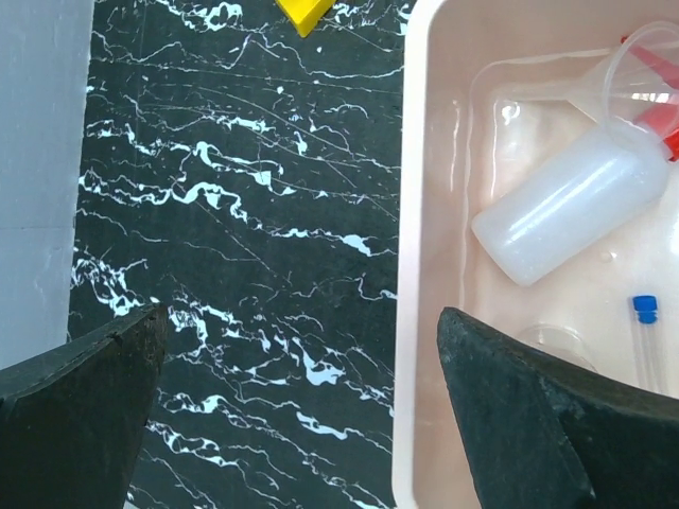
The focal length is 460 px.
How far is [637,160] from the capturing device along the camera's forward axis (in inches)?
10.69

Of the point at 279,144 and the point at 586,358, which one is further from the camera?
the point at 279,144

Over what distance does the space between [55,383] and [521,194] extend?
0.284 meters

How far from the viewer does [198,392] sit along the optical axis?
48.1 cm

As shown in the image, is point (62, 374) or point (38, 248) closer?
point (62, 374)

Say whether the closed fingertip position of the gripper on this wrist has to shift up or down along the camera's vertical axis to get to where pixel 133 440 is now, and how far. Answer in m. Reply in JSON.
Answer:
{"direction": "down", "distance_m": 0.030}

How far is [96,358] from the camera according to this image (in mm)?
96

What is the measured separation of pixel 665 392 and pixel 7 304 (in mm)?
614

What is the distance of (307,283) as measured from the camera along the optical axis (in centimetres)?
41.9

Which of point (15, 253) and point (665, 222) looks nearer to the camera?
point (665, 222)

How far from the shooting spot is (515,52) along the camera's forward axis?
287mm

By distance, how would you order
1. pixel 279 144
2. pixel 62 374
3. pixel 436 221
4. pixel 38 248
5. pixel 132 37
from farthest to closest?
pixel 38 248 > pixel 132 37 > pixel 279 144 > pixel 436 221 > pixel 62 374

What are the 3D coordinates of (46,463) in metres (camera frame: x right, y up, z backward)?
(-0.052, -0.037, -0.077)

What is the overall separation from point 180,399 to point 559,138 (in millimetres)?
438

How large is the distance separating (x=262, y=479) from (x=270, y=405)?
0.083 meters

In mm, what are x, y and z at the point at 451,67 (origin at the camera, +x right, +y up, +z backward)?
(62, 104, -261)

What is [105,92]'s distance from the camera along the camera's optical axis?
1.616 ft

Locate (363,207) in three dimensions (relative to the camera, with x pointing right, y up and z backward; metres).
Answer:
(0.019, 0.040, -0.392)

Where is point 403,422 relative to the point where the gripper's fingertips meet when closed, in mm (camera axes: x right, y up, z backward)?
(46, -69, -93)

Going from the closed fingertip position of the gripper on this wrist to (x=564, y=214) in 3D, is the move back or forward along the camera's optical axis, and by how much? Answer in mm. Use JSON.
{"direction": "forward", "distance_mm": 138}

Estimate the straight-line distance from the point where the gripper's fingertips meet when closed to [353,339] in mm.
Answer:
266

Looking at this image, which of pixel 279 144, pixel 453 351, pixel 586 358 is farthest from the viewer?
pixel 279 144

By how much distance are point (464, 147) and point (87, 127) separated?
42.4 centimetres

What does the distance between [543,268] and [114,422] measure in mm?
269

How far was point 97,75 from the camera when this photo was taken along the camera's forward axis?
49.6 cm

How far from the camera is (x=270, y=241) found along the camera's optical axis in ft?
1.410

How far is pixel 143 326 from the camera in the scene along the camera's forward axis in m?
0.124
